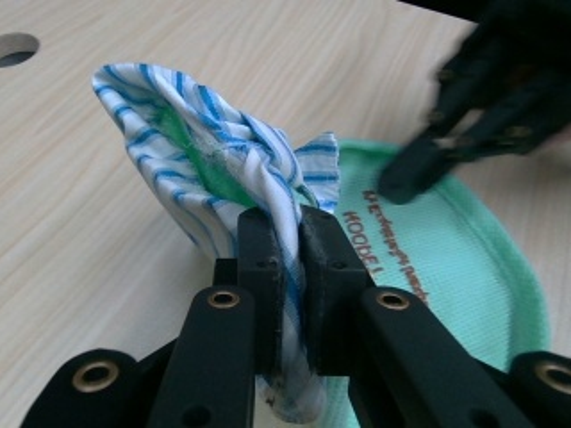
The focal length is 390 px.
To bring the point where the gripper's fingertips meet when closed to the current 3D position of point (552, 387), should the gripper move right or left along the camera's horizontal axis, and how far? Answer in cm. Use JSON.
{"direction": "right", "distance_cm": 3.8}

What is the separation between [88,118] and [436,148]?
0.229 meters

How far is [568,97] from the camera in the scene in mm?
172

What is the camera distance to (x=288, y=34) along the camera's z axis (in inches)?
13.55

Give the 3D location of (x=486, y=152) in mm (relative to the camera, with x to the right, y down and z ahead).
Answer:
(93, -29, 189)

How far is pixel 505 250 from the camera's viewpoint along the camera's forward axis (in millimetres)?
237

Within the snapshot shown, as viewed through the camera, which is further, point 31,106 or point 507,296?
point 31,106

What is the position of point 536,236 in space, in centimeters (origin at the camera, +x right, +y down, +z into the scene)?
(15.1, 1.4, 24.7)

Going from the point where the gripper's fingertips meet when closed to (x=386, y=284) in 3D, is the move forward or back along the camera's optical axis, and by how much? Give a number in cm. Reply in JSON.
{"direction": "forward", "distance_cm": 10.4}

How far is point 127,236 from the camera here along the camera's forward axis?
217 mm

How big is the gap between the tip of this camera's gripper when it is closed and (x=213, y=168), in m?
0.029

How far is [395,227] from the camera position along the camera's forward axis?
0.240 meters

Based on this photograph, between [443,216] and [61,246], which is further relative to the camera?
[443,216]

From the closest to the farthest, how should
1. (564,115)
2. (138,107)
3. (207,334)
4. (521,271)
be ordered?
(207,334) < (138,107) < (564,115) < (521,271)

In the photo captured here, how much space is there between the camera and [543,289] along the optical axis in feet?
0.745

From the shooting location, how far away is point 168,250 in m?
0.216

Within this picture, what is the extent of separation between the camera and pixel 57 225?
21.6cm

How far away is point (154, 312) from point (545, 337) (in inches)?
7.90

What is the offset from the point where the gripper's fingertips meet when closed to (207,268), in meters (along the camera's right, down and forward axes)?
(-0.042, 0.023, 0.098)

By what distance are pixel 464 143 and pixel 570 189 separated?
5.25 inches

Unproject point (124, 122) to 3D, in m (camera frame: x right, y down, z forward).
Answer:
(-0.051, -0.029, 0.119)

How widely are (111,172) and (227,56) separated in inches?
5.72

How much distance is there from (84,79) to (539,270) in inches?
13.25

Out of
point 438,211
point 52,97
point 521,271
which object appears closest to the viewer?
point 521,271

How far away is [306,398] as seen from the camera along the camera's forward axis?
8.5 centimetres

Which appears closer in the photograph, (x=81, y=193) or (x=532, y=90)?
(x=532, y=90)

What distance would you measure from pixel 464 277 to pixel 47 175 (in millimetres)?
260
